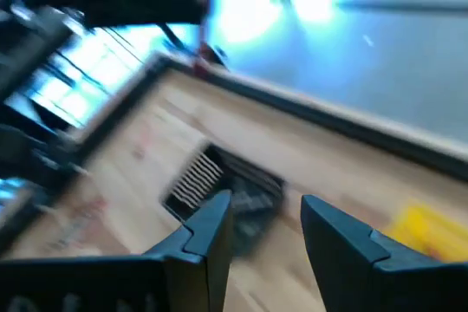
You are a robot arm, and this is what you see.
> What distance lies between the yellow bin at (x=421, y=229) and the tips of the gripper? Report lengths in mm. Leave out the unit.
219
